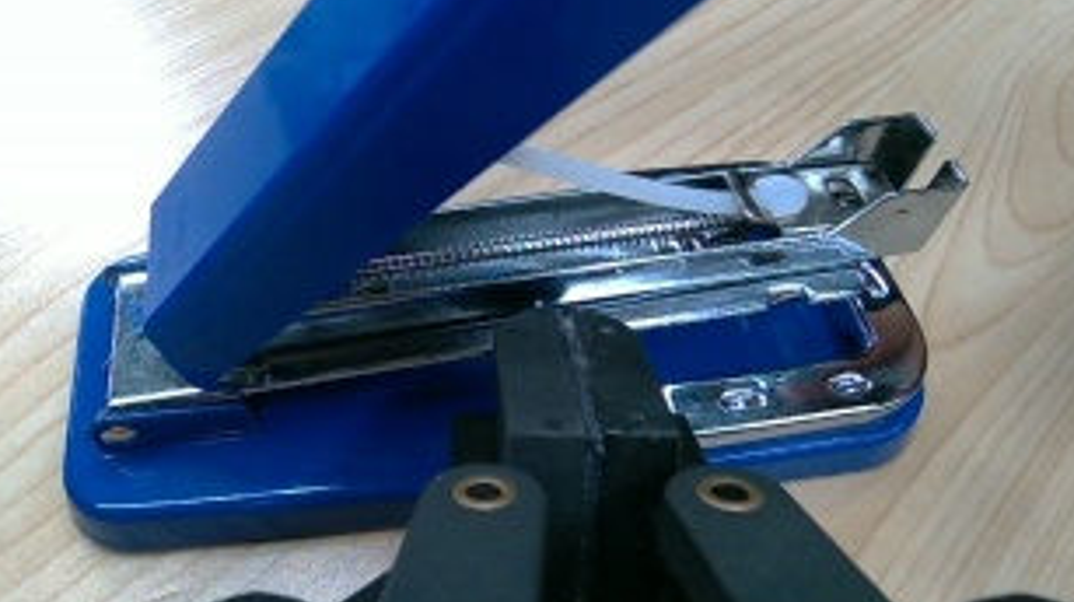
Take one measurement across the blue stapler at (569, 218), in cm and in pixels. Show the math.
True size: about 12.5 cm
Opposite edges: (127, 259), (964, 183)
Size in pixels = sqrt((964 - 127)^2 + (259 - 183)^2) = 840 px
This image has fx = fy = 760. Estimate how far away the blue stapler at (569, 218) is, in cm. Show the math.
Distance = focal length * true size / size in pixels = 760 * 12.5 / 840 = 11.3 cm
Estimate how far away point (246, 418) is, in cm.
10.7
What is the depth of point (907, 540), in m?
0.12
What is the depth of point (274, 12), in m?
0.19
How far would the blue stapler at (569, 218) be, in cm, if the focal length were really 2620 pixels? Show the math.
Distance = focal length * true size / size in pixels = 2620 * 12.5 / 840 = 39.0 cm
